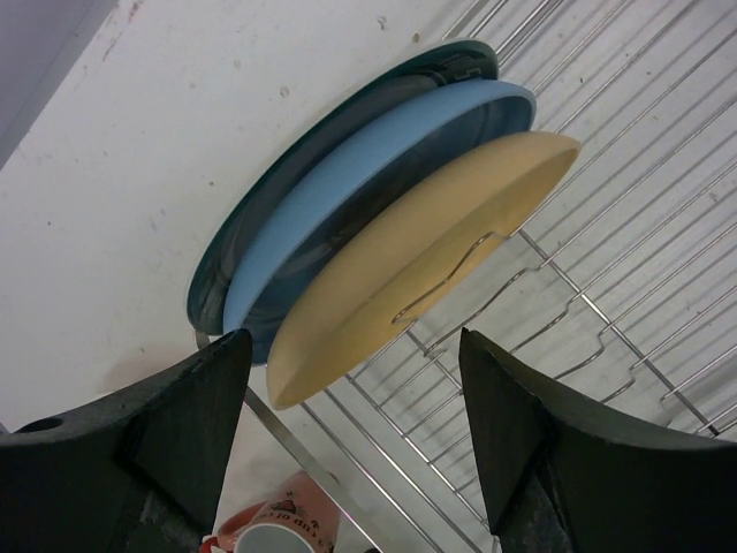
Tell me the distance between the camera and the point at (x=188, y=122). 37.6 cm
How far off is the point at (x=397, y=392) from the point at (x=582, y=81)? 26.9 cm
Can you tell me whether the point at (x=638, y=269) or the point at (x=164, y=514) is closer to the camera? The point at (x=164, y=514)
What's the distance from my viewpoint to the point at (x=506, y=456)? 10.4 cm
